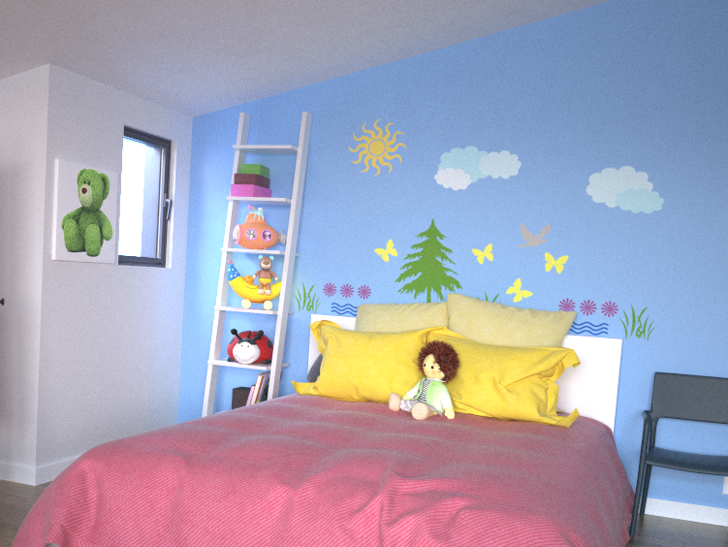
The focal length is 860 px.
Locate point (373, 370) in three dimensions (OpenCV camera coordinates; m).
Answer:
(0.04, 0.42, 3.73)

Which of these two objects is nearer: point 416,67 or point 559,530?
point 559,530

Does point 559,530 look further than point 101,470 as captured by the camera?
No

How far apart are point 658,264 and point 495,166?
35.1 inches

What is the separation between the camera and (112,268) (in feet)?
13.8

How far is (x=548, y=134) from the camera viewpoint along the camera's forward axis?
13.8 feet

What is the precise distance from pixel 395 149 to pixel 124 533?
263cm

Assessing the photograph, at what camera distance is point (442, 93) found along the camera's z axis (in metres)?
4.39

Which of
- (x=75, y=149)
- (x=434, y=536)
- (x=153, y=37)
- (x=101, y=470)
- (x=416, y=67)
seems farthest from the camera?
(x=416, y=67)

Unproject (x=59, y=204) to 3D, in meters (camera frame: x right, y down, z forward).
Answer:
(-1.35, -0.31, 3.77)

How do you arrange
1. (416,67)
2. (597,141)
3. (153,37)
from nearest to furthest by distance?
(153,37)
(597,141)
(416,67)

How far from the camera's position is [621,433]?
4.06 meters

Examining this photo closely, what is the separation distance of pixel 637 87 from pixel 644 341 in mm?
1164

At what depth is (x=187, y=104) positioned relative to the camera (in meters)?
4.59

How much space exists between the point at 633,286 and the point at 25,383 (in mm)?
2808

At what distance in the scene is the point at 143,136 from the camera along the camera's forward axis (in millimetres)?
4478

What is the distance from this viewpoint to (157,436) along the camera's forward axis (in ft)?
8.96

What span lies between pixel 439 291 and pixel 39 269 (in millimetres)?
1923

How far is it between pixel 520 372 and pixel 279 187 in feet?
5.89

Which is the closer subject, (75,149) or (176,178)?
(75,149)

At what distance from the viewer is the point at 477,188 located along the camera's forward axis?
4320 millimetres

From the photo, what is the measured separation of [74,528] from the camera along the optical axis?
2400mm

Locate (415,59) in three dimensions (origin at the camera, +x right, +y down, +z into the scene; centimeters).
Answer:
(25, -107, 444)
